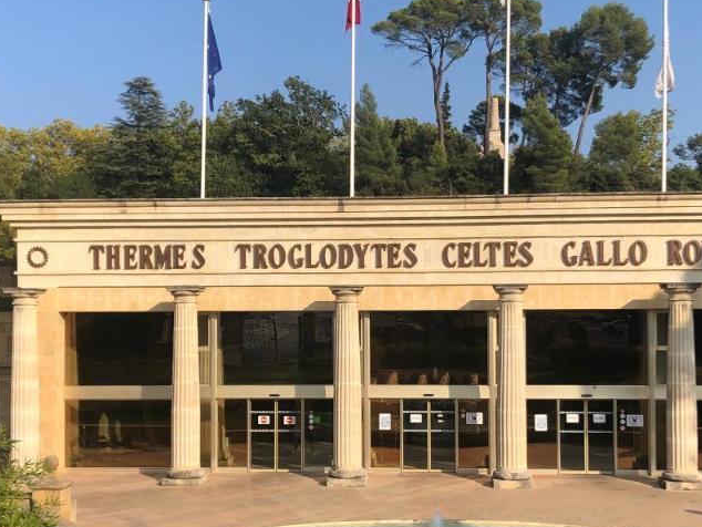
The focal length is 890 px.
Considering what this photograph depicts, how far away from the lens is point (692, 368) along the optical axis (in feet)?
90.2

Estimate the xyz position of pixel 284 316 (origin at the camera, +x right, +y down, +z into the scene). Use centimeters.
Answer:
(-226, 179, 3014)

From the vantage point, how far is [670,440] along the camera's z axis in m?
27.3

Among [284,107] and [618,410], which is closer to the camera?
[618,410]

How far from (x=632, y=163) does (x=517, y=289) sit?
1758 inches

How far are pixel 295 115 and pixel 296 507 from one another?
4894 centimetres

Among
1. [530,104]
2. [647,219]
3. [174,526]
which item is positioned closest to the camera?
[174,526]

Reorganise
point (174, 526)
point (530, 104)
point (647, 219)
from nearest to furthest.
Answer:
point (174, 526)
point (647, 219)
point (530, 104)

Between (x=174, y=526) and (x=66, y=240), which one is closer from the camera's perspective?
(x=174, y=526)

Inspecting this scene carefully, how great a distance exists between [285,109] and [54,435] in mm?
43892

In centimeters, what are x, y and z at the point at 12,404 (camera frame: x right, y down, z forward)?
(-1081, 452, 2848)

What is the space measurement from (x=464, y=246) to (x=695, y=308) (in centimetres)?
773

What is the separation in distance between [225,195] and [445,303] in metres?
38.5

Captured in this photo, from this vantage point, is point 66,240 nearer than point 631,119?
Yes

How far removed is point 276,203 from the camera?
2916cm

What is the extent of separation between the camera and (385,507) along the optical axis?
24.5 m

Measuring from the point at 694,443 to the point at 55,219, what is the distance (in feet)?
71.3

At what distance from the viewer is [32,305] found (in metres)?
29.0

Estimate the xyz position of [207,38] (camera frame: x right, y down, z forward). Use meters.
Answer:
(-5.15, -8.08, 32.87)

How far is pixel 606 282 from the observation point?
28.5m

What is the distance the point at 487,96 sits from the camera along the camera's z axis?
75.9 metres

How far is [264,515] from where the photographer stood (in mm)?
23273

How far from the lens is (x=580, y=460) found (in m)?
29.4
